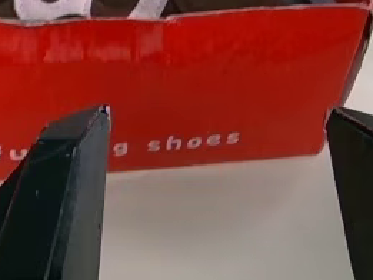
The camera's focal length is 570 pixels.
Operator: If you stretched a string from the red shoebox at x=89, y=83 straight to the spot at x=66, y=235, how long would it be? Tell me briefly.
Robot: About 5.6 inches apart.
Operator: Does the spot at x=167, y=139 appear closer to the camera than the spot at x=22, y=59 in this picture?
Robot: no
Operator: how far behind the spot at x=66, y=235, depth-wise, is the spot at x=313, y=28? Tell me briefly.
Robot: 5.4 inches.
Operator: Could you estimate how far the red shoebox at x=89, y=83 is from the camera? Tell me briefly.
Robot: It's roughly 7.9 inches from the lens.
